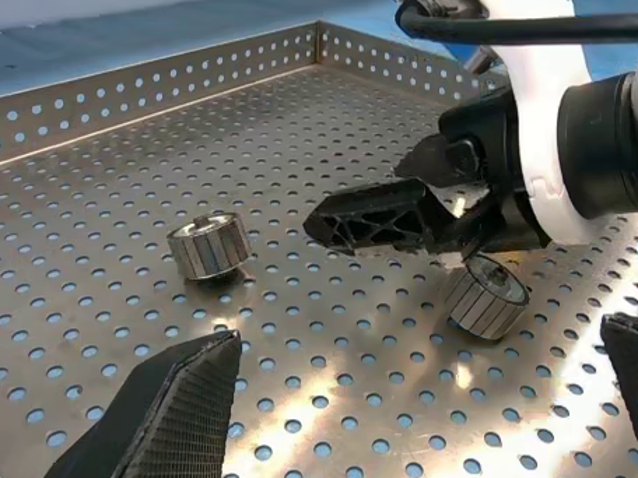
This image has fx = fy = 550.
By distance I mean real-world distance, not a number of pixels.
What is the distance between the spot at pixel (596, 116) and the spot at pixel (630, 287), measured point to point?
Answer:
Approx. 5 inches
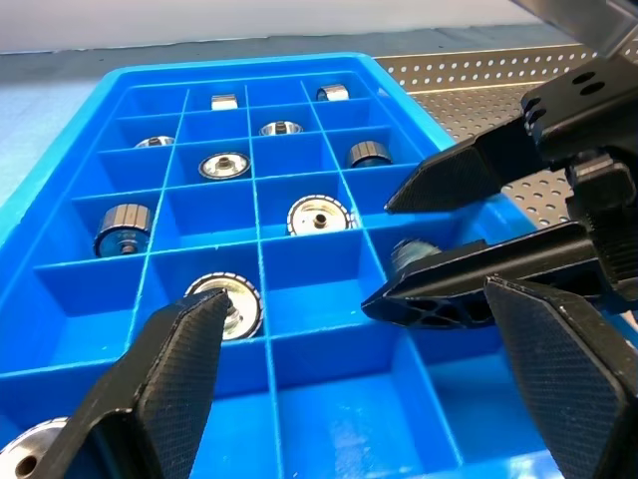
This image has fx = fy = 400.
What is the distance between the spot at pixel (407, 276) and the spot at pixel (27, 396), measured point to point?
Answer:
Approx. 6 inches
